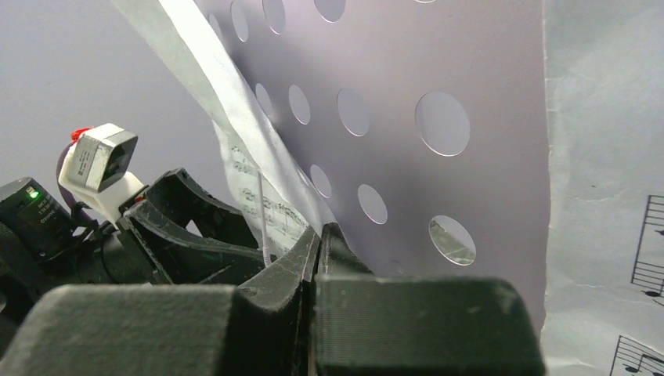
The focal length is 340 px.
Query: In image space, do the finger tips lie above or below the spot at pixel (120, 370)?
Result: The finger tips appear above the spot at pixel (120, 370) in the picture.
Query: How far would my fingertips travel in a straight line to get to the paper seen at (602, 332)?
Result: 3.9 inches in a straight line.
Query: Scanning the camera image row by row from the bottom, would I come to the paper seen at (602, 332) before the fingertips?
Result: Yes.
